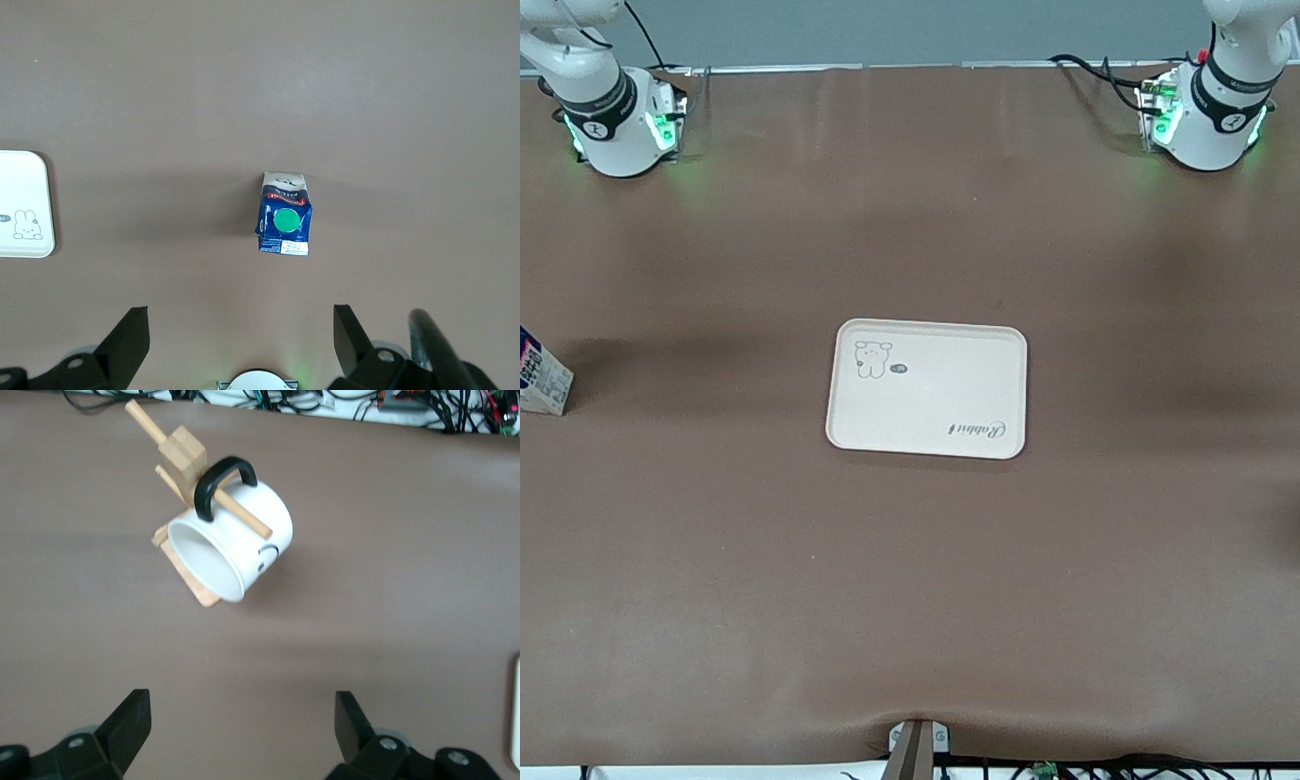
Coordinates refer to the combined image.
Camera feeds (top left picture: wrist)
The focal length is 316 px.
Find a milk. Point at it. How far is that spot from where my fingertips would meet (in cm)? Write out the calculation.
Where the fingertips would meet: pixel (241, 310), depth ≈ 16.4 cm
Milk: pixel (284, 214), depth ≈ 42.2 cm
Ahead = object depth - fingertip depth = 42.2 - 16.4 = 25.8 cm
Right of the fingertips ≈ 4.1 cm
Down from the fingertips ≈ -3.5 cm
Distance = sqrt(ahead^2 + right^2 + down^2) = sqrt(25.8^2 + 4.1^2 + (-3.5)^2) = 26.4 cm
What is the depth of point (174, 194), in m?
0.622
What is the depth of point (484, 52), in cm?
55.3
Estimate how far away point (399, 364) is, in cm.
10.7
